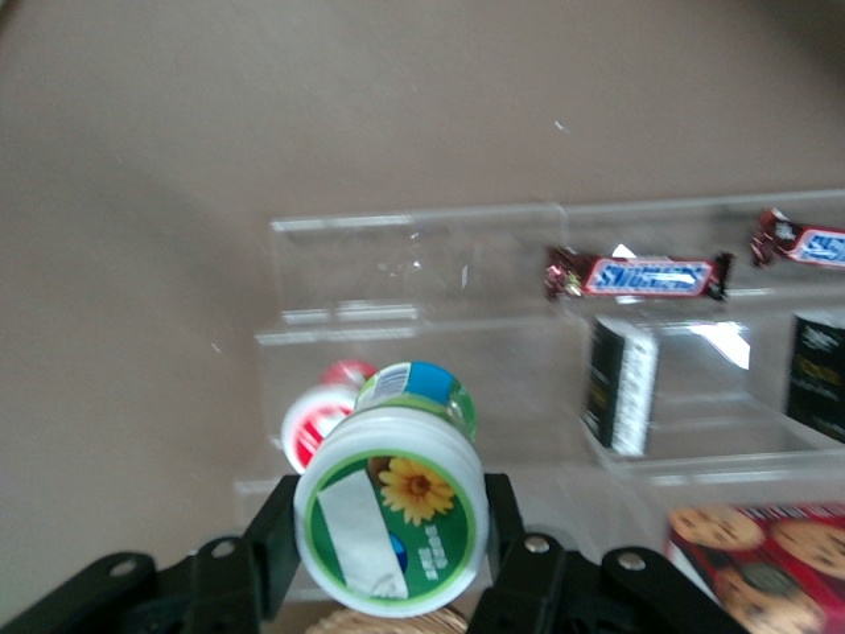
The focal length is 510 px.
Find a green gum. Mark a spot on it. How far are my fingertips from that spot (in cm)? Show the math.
Where the fingertips would meet: pixel (396, 492), depth ≈ 15.5 cm
Green gum: pixel (391, 527), depth ≈ 13.1 cm
Forward = object depth - fingertip depth = 13.1 - 15.5 = -2.4 cm
Right of the fingertips ≈ 0.0 cm
Down from the fingertips ≈ 0.1 cm
Total distance = √(forward² + right² + down²) = √((-2.4)² + 0.0² + 0.1²) = 2.4 cm
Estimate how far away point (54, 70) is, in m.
0.408
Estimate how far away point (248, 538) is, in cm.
11.1
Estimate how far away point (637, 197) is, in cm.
42.3
